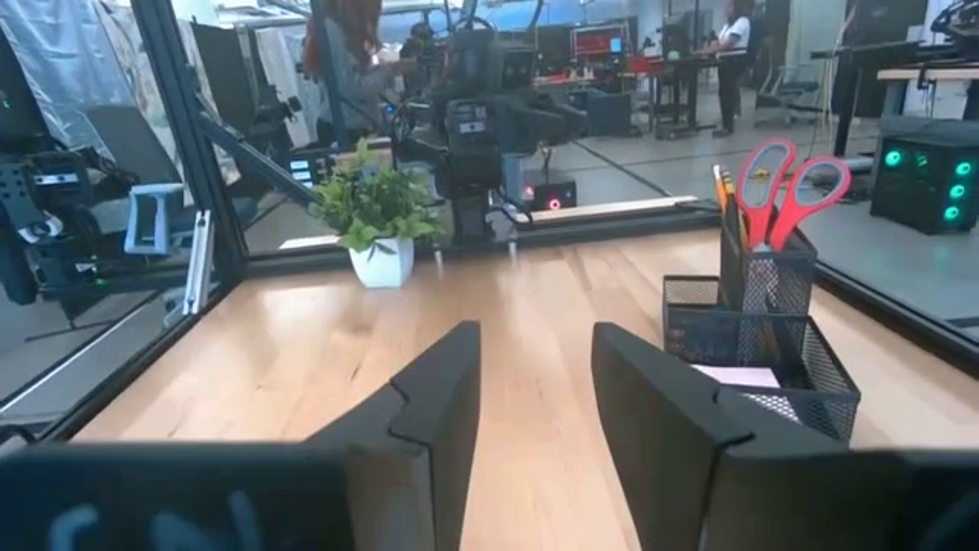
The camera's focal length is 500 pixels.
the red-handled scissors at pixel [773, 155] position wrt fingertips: 23.7 cm to the right, 0.4 cm up, 34.0 cm forward
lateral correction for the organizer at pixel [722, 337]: 18.3 cm to the right
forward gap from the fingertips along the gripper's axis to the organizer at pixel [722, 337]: 26.8 cm
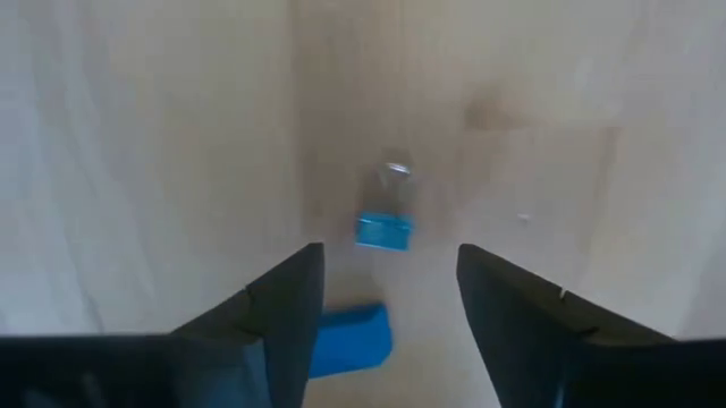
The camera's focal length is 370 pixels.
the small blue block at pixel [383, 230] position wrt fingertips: 0.4 cm to the left, 0.8 cm up, 0.7 cm forward
